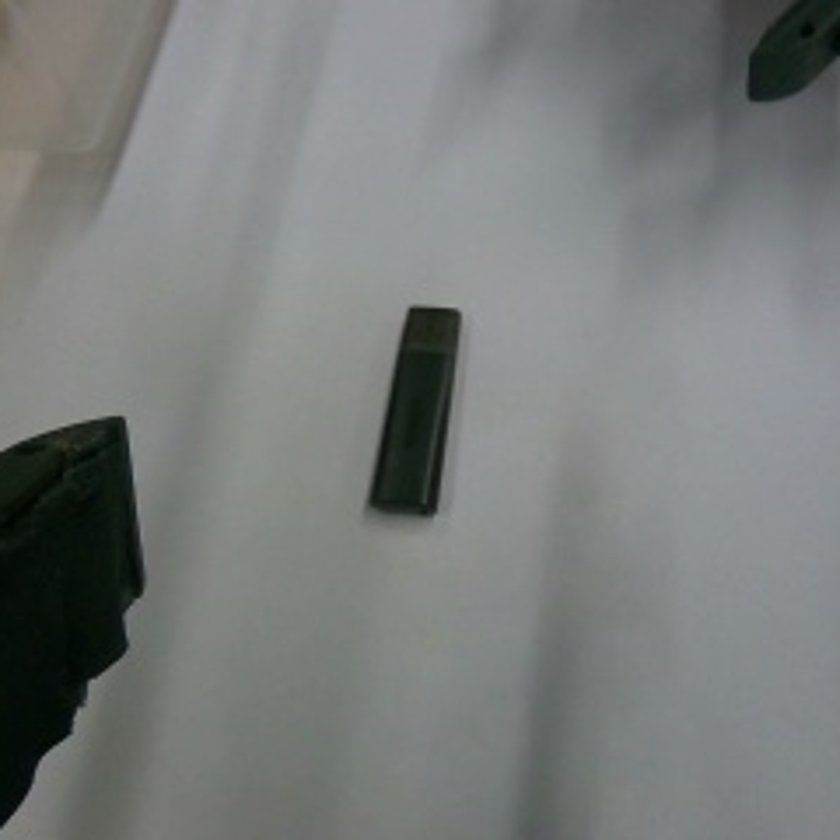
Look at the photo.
### What gripper opening do I need for the dark USB stick?
1.5 cm.

### What distance separates the dark USB stick from the camera?
A) 83.6 cm B) 20.6 cm C) 41.5 cm D) 10.2 cm
B

